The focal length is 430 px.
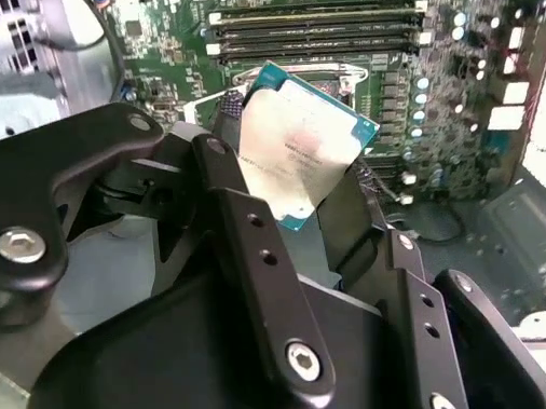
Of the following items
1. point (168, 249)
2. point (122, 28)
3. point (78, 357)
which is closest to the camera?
point (78, 357)

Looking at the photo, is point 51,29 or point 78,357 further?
point 51,29

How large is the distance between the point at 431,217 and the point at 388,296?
29.1 cm

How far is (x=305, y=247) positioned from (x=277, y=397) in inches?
11.43

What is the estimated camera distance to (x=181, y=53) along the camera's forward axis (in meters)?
0.32

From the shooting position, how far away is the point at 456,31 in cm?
29.8

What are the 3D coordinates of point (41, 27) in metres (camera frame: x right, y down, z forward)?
(-0.181, -0.138, 0.319)

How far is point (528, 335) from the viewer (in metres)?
0.26

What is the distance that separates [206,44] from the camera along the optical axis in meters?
0.31

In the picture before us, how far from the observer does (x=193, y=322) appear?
69mm

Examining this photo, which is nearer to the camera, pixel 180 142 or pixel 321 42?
pixel 180 142

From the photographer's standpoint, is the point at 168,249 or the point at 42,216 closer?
the point at 42,216

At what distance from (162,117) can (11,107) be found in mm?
116

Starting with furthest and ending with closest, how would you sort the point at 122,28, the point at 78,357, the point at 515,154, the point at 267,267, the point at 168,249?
the point at 515,154 → the point at 122,28 → the point at 168,249 → the point at 267,267 → the point at 78,357

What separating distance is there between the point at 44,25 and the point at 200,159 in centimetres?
29.8

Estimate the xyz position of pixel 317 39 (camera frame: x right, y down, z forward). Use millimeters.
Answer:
(33, -120, 308)

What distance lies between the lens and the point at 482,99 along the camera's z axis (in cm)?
32.9

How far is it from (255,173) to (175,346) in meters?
0.09

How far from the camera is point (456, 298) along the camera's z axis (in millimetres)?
109

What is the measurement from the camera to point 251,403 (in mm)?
61

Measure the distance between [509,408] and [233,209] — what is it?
0.221ft

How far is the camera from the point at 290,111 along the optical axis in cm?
13.9

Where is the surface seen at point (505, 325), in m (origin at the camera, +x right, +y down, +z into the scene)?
(0.055, 0.029, 0.104)
